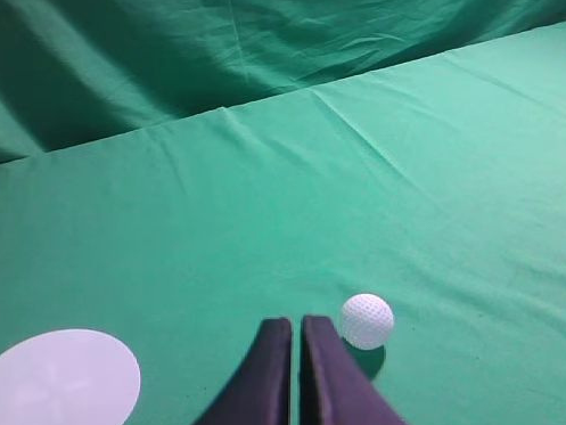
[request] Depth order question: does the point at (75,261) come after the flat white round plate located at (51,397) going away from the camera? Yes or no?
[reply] yes
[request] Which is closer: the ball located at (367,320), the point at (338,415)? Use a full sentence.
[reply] Of the ball located at (367,320) and the point at (338,415), nearest the camera position is the point at (338,415).
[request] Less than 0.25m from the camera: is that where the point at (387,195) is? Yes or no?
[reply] no
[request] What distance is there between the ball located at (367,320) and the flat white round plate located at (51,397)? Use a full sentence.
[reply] The distance of the ball located at (367,320) from the flat white round plate located at (51,397) is about 0.232m.
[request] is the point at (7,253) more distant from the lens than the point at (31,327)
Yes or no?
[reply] yes
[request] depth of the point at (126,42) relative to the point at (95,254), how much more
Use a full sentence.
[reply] Compared with the point at (95,254), the point at (126,42) is farther from the lens by 0.186m.
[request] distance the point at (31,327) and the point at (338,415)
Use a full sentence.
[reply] The Euclidean distance from the point at (31,327) to the point at (338,415) measures 0.457m.
